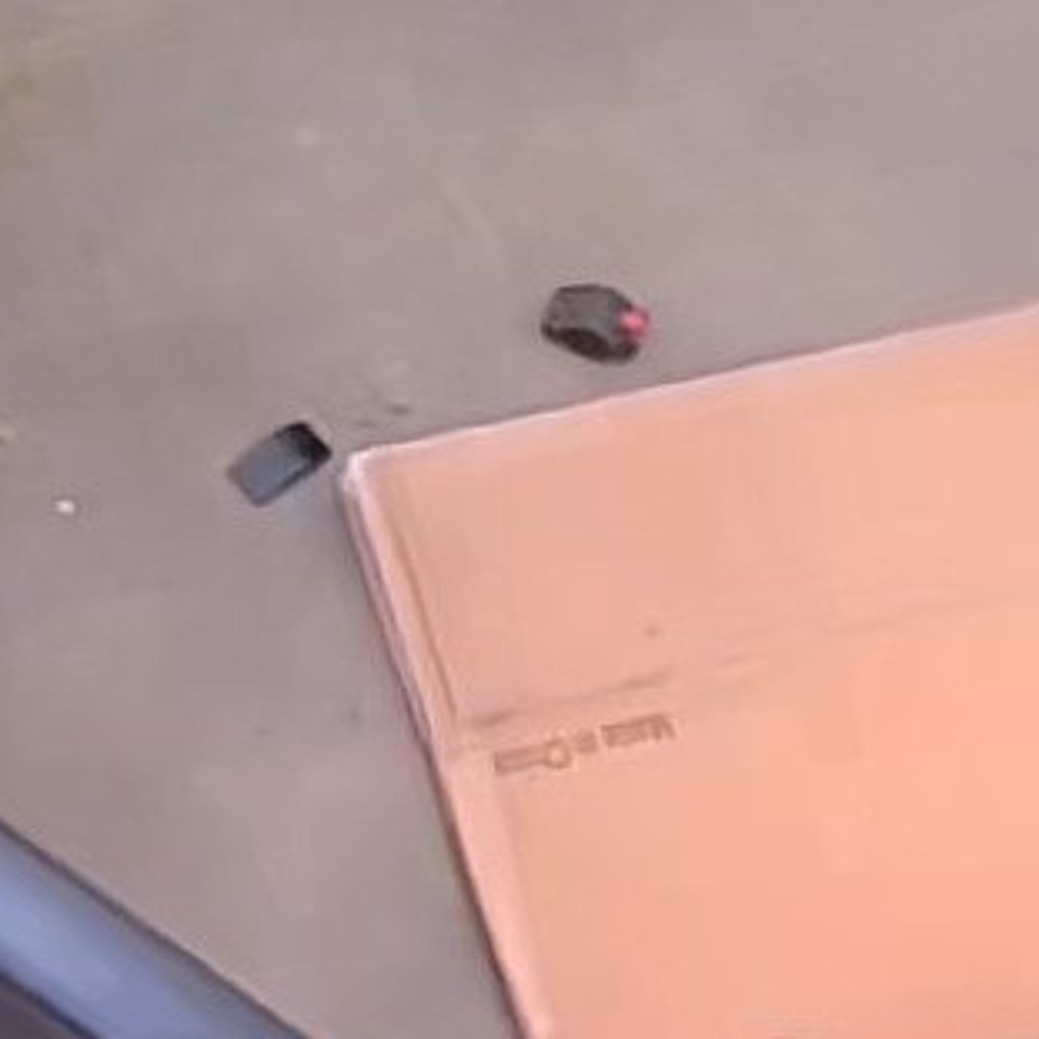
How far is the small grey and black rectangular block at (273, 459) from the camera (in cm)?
143.2
